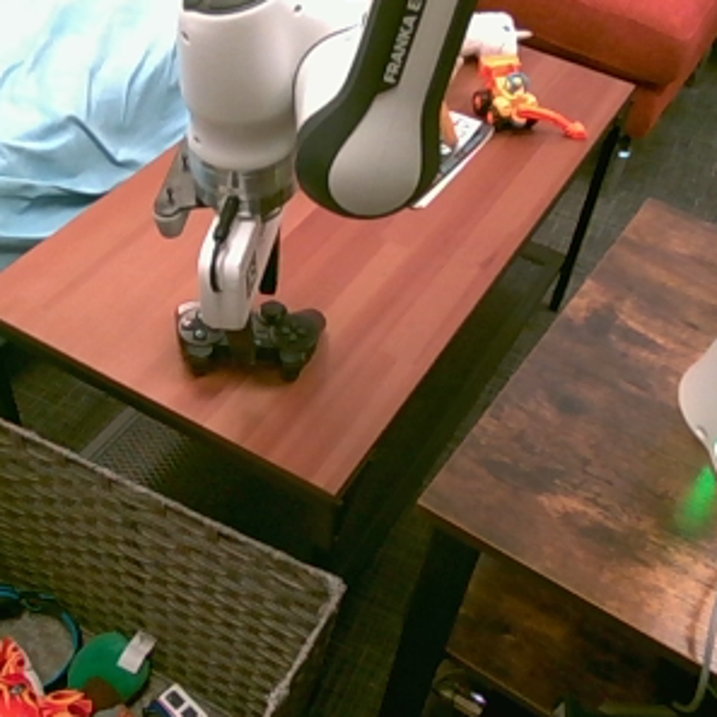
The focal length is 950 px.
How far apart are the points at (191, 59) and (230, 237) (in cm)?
13.9
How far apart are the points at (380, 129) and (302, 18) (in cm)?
11.3
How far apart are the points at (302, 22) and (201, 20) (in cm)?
6.9
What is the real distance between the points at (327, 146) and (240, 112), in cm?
9.7
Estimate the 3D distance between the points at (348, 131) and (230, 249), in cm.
16.7
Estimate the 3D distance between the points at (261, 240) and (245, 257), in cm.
5.7
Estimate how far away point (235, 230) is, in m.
0.743
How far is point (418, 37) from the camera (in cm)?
56.5
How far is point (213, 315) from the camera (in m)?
0.760
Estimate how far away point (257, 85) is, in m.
0.660
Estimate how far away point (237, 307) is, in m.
0.750
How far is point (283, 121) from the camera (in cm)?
70.1
